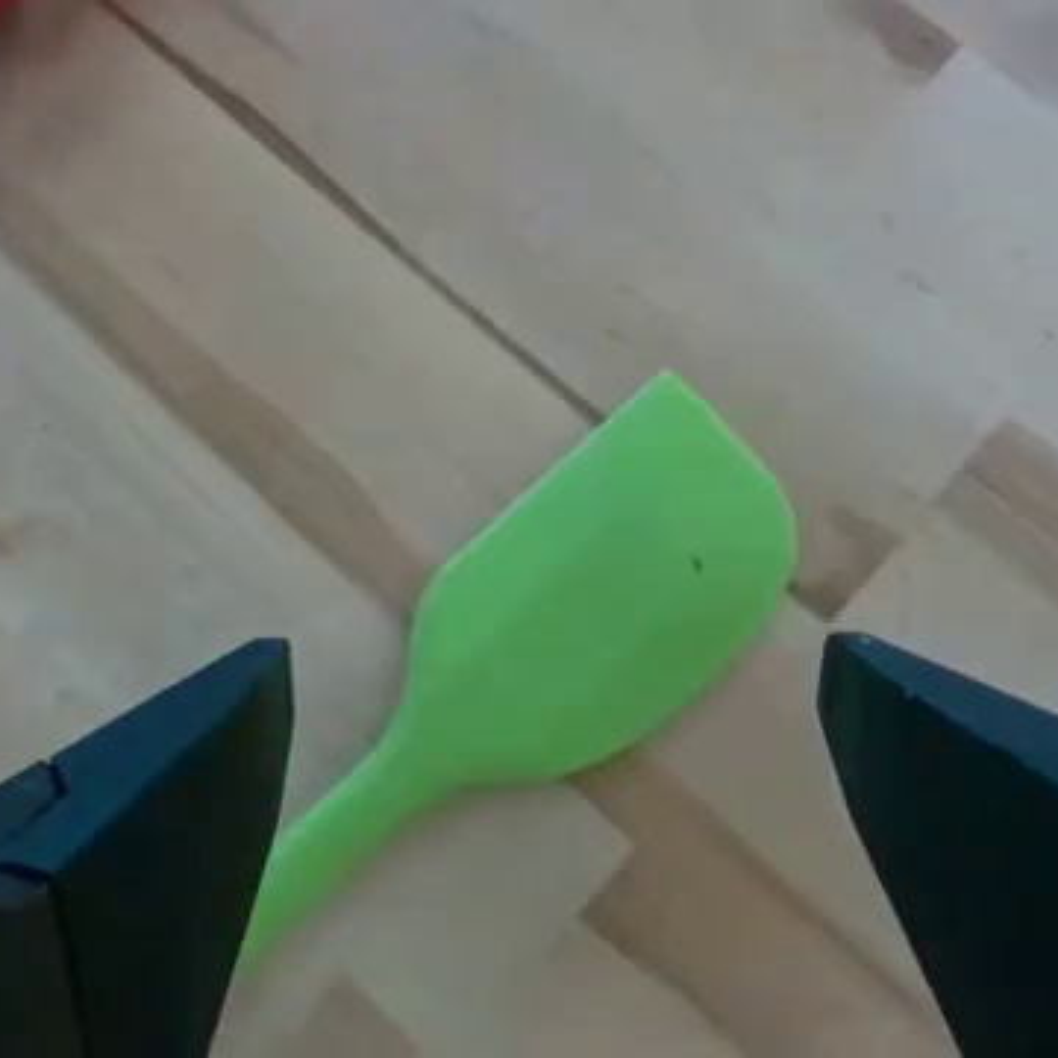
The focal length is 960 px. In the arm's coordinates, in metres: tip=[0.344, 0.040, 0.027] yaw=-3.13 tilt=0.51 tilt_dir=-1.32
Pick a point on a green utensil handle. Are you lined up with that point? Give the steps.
Green utensil handle: at (386, 792)
Spot straight below the gripper: (589, 677)
Offset right in the picture ≈ -0.031 m
Offset up in the picture ≈ -0.018 m
Picture right, in the arm's axes = (cos(yaw), sin(yaw)) = (cos(-3.13), sin(-3.13)) = (-1.000, -0.012)
Picture up, in the arm's axes = (-sin(yaw), cos(yaw)) = (0.012, -1.000)
Move = offset right * picture right + offset up * picture up = -0.031 * (-1.000, -0.012) + (-0.018) * (0.012, -1.000) = (0.031, 0.018) m
New position = tip + move = (0.344, 0.040) + (0.031, 0.018) = (0.375, 0.058) m
Distance to move = sqrt(0.031^2 + 0.018^2) = 0.036 m
Lined up (within 0.02 m)? 0.036 >= 0.02, so no
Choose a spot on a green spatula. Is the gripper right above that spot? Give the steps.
Green spatula: at (595, 606)
Spot straight below the gripper: (589, 677)
Offset right in the picture ≈ 0.000 m
Offset up in the picture ≈ 0.010 m
Picture right, in the arm's axes = (cos(yaw), sin(yaw)) = (cos(-3.13), sin(-3.13)) = (-1.000, -0.012)
Picture up, in the arm's axes = (-sin(yaw), cos(yaw)) = (0.012, -1.000)
Move = offset right * picture right + offset up * picture up = 0.000 * (-1.000, -0.012) + 0.010 * (0.012, -1.000) = (0.000, -0.010) m
New position = tip + move = (0.344, 0.040) + (0.000, -0.010) = (0.344, 0.030) m
Distance to move = sqrt(0.000^2 + (-0.010)^2) = 0.010 m
Lined up (within 0.02 m)? 0.010 < 0.02, so yes
